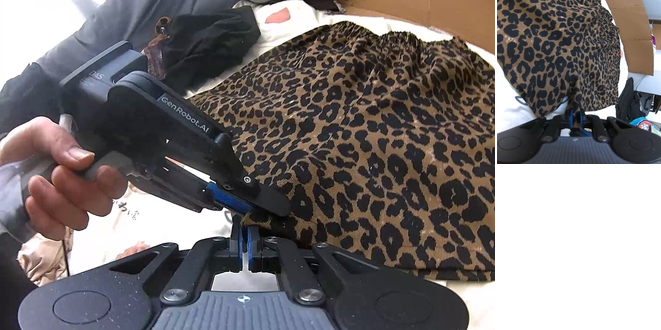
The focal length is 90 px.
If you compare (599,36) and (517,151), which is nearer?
(517,151)

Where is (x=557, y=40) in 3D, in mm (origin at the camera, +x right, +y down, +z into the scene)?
(-39, -78, 161)

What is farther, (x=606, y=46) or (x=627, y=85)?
(x=627, y=85)

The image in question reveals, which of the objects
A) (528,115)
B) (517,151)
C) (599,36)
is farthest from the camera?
(599,36)

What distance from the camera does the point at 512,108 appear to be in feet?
0.364

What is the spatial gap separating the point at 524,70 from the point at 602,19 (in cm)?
27.0

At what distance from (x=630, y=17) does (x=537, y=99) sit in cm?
55.2

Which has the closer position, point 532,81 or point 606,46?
point 532,81

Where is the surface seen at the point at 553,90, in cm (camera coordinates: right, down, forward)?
(-4.4, 1.5, 16.1)

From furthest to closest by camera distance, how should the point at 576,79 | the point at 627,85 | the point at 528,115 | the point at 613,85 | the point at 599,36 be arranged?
the point at 627,85 → the point at 613,85 → the point at 599,36 → the point at 576,79 → the point at 528,115

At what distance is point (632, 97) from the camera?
0.618m

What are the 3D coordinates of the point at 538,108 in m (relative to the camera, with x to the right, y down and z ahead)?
(-0.066, 0.044, 0.139)

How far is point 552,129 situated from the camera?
0.067 metres

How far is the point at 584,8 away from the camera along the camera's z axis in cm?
18.2

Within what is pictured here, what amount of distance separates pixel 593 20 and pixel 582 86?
17.5 cm

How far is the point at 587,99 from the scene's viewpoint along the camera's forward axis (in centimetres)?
24.5

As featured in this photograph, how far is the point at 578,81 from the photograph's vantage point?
0.183 m

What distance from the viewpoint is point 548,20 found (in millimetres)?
132

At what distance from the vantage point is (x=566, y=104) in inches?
7.57

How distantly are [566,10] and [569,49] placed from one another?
0.088 m

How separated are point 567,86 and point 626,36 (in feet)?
1.586

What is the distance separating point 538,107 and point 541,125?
73 millimetres

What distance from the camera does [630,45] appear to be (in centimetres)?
45.9
